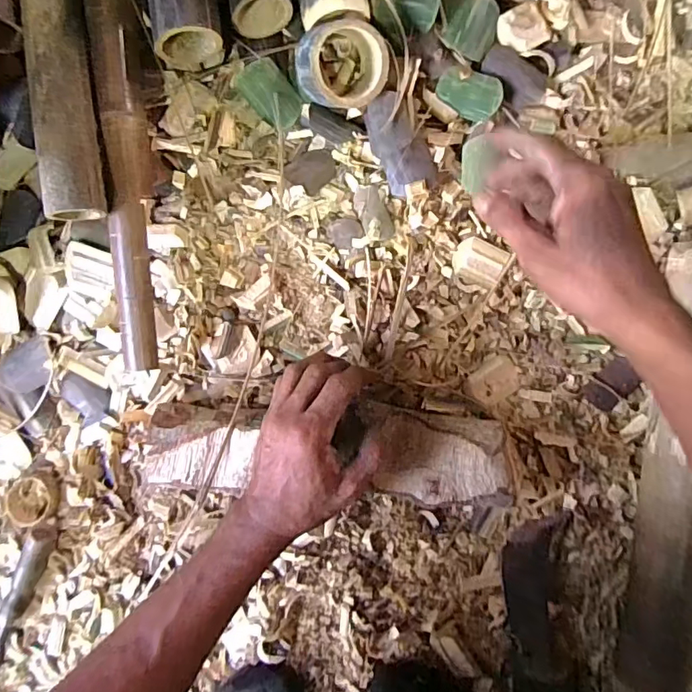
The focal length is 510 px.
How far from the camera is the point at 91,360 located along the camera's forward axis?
49.9 cm

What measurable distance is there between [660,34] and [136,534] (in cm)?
69.4

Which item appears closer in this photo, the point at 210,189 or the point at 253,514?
the point at 253,514

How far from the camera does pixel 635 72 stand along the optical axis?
476 mm

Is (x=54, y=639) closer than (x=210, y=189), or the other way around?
(x=210, y=189)

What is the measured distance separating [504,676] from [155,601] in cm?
33.3

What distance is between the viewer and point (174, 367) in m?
0.496

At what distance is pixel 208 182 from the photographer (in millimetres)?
475

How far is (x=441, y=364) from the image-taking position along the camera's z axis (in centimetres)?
49.9

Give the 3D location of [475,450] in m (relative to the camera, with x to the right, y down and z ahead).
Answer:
(0.109, 0.087, 0.459)

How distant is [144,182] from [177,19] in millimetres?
138

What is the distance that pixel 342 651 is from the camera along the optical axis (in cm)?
52.9

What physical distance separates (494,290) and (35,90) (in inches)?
17.16

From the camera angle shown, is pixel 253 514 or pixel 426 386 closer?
pixel 253 514

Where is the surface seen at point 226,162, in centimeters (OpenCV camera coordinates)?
(-11.9, -18.3, 48.4)

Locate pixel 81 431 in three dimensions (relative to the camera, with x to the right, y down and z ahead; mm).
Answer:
(-268, 85, 506)

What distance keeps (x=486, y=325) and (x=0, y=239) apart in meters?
0.505

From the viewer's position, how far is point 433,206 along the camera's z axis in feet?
1.593

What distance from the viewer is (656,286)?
32.7cm

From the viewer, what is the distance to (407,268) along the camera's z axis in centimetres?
48.6

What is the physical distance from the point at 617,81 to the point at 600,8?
0.231 ft
